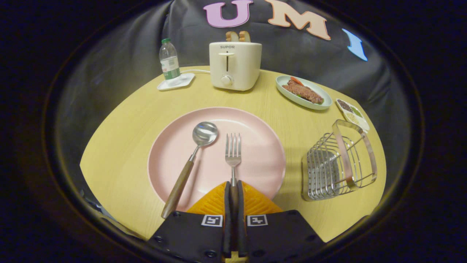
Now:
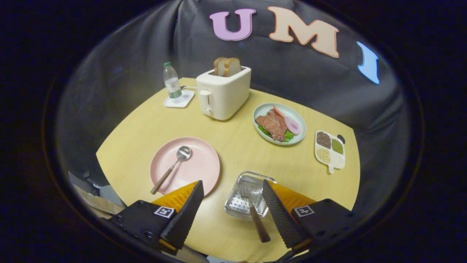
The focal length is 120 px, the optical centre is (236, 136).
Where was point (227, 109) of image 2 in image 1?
[249, 77]
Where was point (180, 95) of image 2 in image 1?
[178, 76]
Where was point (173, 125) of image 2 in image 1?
[176, 104]
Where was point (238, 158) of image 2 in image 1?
[284, 127]
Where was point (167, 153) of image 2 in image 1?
[175, 139]
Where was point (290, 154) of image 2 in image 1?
[328, 119]
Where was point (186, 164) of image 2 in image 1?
[213, 149]
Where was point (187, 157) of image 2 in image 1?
[213, 139]
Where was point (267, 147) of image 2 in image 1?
[305, 113]
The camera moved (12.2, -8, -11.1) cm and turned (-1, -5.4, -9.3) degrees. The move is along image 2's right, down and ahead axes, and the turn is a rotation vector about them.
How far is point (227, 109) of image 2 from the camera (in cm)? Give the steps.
In image 1: (249, 77)
Lens distortion: too large to triangulate
Depth by eye ~ 38.5 cm
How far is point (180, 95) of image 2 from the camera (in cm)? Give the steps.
In image 1: (178, 76)
Lens distortion: too large to triangulate
Depth by eye ~ 47.7 cm
